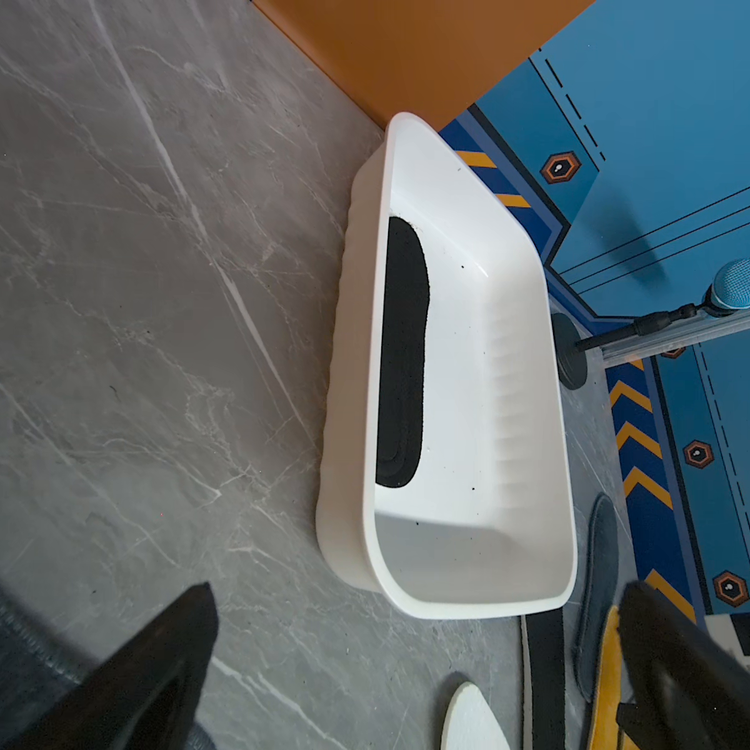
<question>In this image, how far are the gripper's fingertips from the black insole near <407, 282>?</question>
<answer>12.2 inches from the fingertips.</answer>
